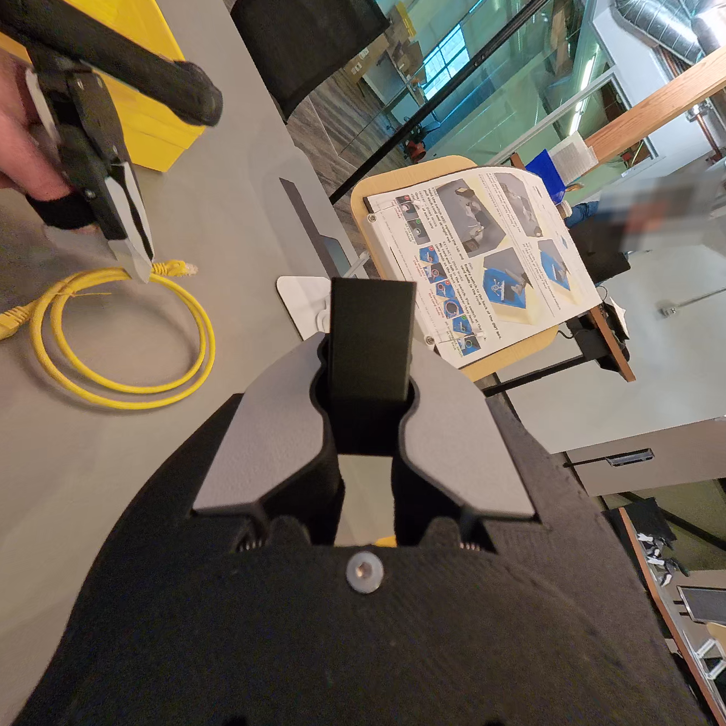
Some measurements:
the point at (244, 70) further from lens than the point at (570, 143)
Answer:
no
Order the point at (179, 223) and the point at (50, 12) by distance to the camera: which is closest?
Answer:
the point at (50, 12)
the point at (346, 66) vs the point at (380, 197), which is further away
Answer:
the point at (346, 66)
